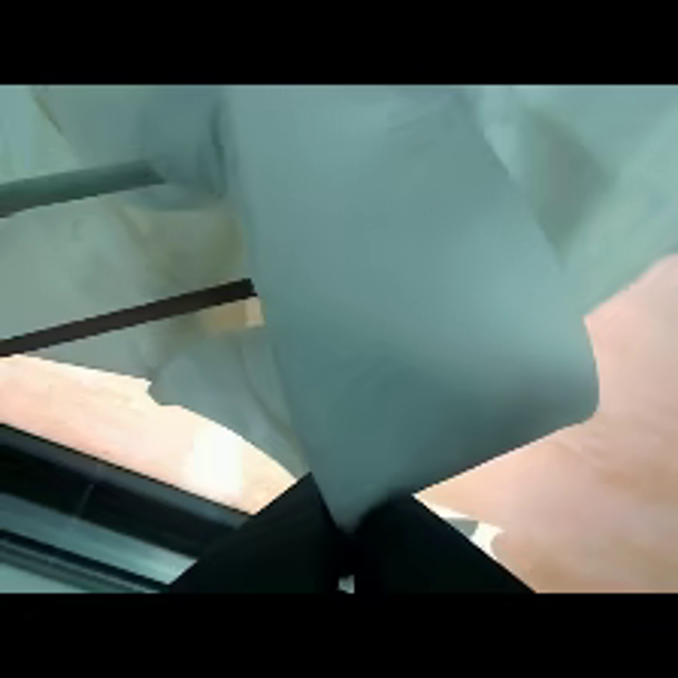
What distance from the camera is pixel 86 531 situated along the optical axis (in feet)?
1.567

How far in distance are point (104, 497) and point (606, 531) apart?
386mm

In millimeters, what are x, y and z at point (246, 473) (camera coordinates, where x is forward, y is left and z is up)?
(496, 34, -70)

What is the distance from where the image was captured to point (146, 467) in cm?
49.0

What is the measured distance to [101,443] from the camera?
480 millimetres

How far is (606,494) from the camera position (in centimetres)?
53.4

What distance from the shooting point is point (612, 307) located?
1.554 feet

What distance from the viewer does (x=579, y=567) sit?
22.13 inches

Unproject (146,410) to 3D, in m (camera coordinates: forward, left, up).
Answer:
(0.475, 0.101, -0.023)

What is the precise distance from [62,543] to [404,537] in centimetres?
40.0

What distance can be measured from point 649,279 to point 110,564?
416 mm

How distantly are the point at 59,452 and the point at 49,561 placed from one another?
0.074 m

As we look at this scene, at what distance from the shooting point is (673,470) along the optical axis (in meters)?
0.527

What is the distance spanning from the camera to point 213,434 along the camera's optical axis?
0.485 meters

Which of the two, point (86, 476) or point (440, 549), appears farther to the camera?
point (86, 476)

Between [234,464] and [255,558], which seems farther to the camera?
[234,464]

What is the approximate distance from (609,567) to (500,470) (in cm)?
13.9

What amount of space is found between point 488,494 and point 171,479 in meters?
0.238

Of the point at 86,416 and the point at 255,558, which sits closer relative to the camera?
the point at 255,558

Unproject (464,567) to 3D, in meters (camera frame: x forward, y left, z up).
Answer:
(0.114, -0.028, -0.031)

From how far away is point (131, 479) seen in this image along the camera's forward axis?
490 millimetres
